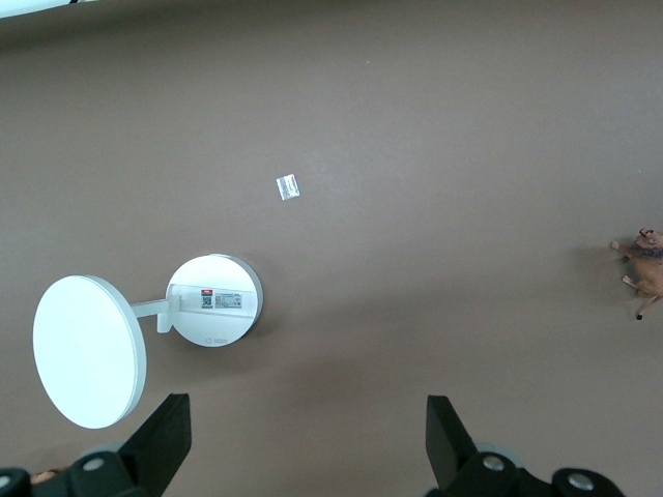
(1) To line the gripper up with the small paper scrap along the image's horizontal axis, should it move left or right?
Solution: Left
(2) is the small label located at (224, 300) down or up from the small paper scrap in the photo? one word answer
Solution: Down
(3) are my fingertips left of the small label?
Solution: No
